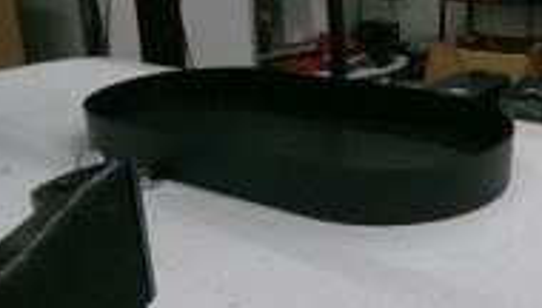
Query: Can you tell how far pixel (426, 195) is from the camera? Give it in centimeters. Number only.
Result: 29.0
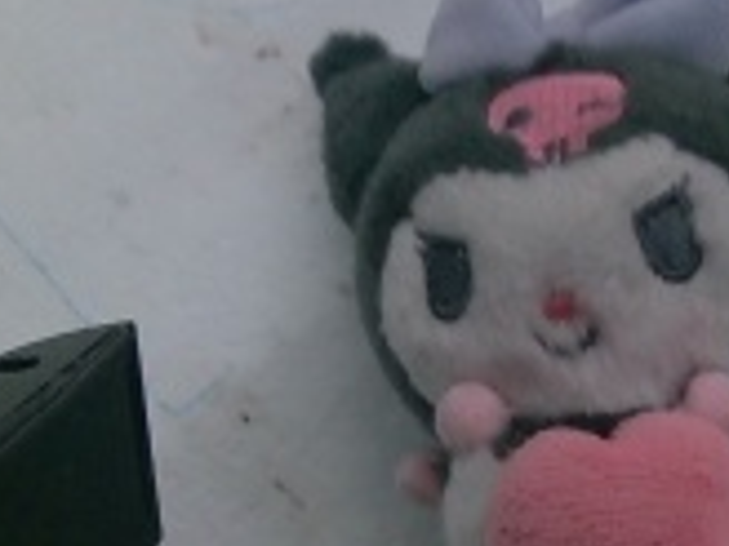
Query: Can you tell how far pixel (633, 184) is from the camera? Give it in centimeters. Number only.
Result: 11.8
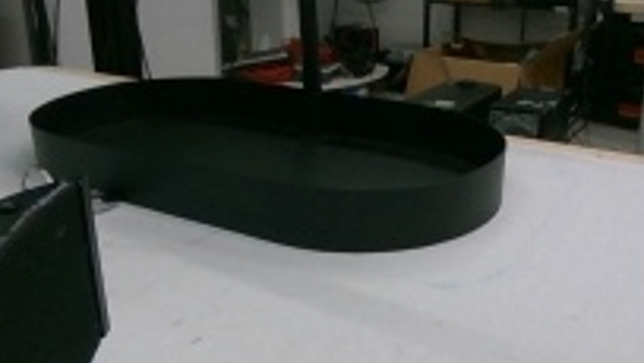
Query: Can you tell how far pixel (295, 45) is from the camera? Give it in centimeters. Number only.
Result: 307.5
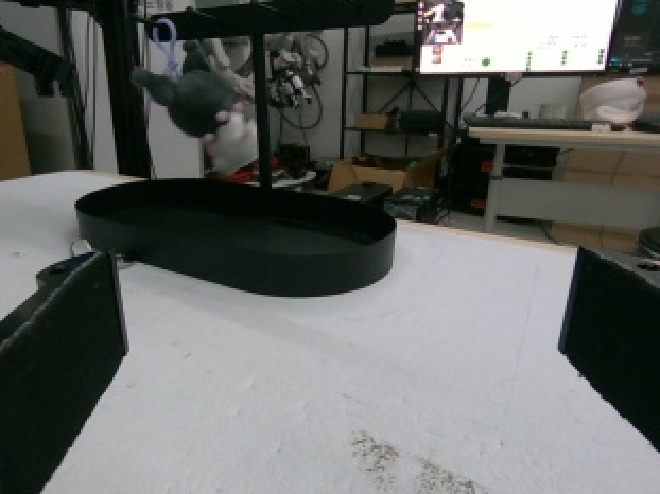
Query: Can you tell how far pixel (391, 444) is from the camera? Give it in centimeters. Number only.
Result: 18.2
